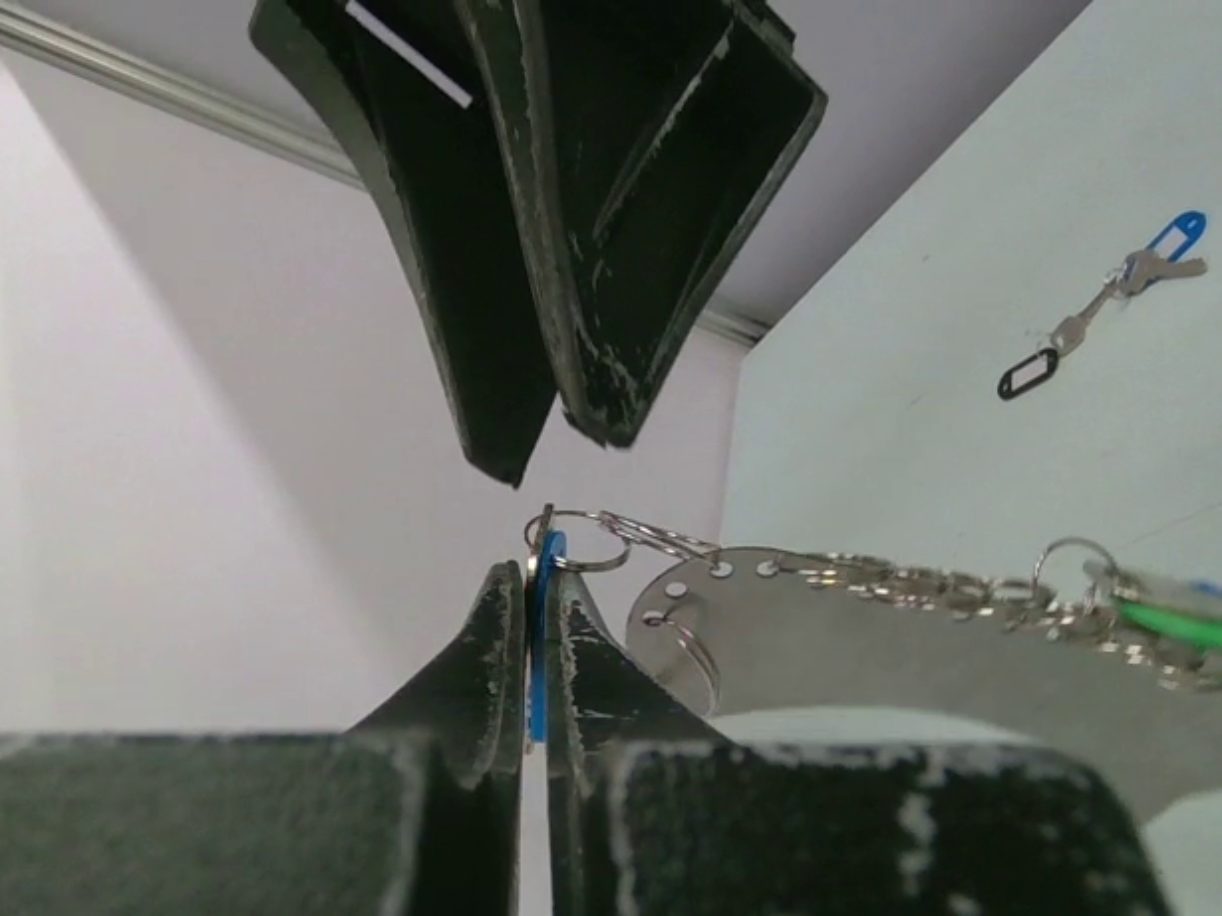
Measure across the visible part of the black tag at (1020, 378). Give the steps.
Actual size ≈ 4.3 cm
Edge pixels: (998, 393), (1058, 355)
Size in pixels = √((1058 − 998)² + (393 − 355)²) = 71 px
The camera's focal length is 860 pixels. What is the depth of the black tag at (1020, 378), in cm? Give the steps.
Distance from the camera = focal length × actual size ÷ size in pixels = 860 × 4.3 ÷ 71 = 52.1 cm
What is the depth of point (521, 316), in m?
0.181
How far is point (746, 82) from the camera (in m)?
0.167
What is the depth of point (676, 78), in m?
0.166
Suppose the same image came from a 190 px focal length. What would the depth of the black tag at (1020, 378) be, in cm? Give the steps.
Distance from the camera = focal length × actual size ÷ size in pixels = 190 × 4.3 ÷ 71 = 11.5 cm
